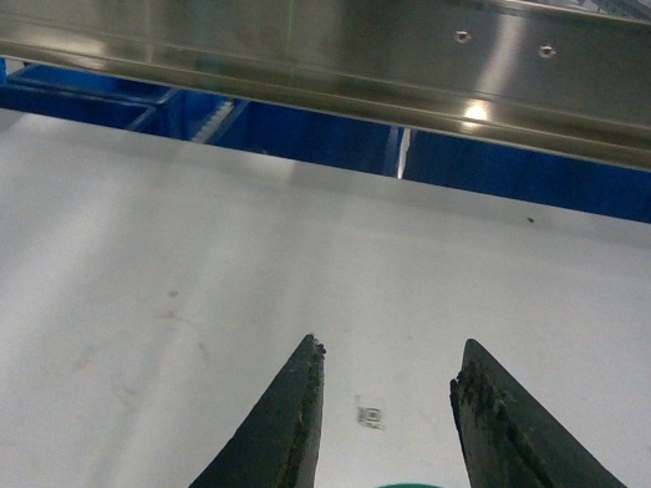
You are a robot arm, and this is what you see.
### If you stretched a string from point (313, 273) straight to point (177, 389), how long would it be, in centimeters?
12.7 cm

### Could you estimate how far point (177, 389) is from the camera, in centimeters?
30.7 cm

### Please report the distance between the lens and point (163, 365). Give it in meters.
0.317 m

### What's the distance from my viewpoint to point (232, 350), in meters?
0.328 m

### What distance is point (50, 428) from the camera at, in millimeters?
286 mm

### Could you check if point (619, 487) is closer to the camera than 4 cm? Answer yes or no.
No

